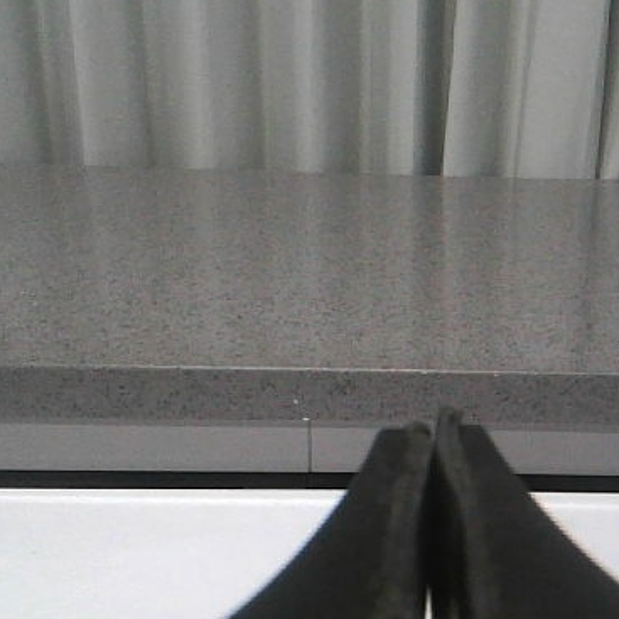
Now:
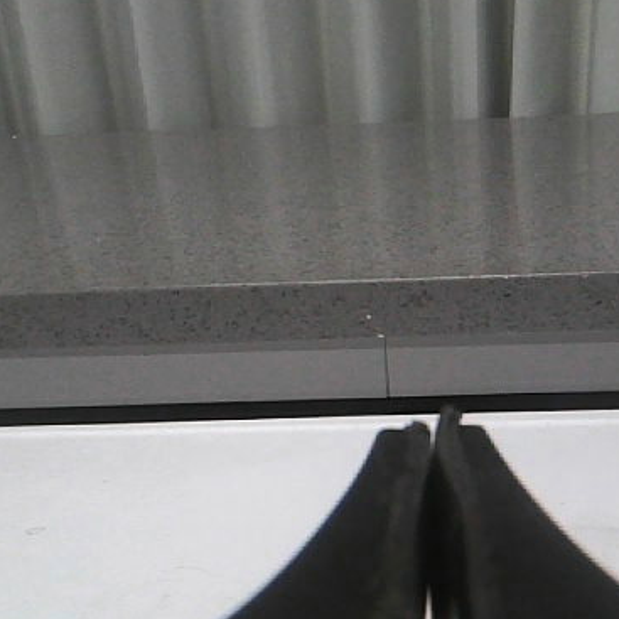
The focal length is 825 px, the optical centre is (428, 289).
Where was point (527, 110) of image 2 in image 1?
[458, 169]
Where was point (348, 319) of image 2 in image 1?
[275, 403]
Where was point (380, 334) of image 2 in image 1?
[305, 417]
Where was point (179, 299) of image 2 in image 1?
[115, 378]
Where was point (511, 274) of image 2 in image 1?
[430, 368]
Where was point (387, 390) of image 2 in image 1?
[308, 465]
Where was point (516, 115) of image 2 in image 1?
[448, 174]
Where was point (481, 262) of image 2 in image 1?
[403, 353]
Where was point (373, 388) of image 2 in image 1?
[295, 463]
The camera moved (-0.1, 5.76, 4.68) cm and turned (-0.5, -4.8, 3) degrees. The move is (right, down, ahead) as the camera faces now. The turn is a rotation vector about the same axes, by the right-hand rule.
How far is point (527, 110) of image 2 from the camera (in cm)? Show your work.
Match in image 1: (458, 169)
Lens distortion: small
Corrected for the turn = (458, 169) rotated by (0.5, 4.8, -3) degrees = (521, 158)
Parallax in y = 158 - 110 = 48 px
Pixels from centre = 158 - 289 = -131 px
Depth = (focal length * move down - pixels from centre * move ahead) / parallax = (825 * 5.76 - (-131) * 4.68) / 48 = (4752 - (-613.08)) / 48 = 5365.08 / 48 = 111.8 cm
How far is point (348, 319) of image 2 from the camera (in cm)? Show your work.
Match in image 1: (275, 403)
Lens distortion: small
Corrected for the turn = (275, 403) rotated by (0.5, 4.8, -3) degrees = (352, 400)
Parallax in y = 400 - 319 = 81 px
Pixels from centre = 400 - 289 = 111 px
Depth = (focal length * move down - pixels from centre * move ahead) / parallax = (825 * 5.76 - 111 * 4.68) / 81 = (4752 - 519.48) / 81 = 4232.52 / 81 = 52.3 cm
